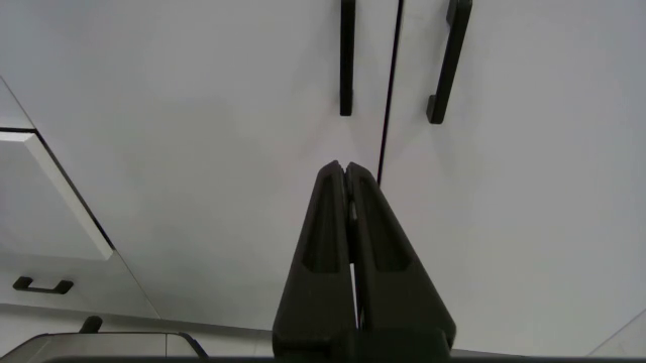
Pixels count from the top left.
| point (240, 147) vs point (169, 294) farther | Point (169, 294). |
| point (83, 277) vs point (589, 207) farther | Point (83, 277). |
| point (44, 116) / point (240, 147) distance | 21.5 cm. |
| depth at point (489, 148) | 32.7 cm. |
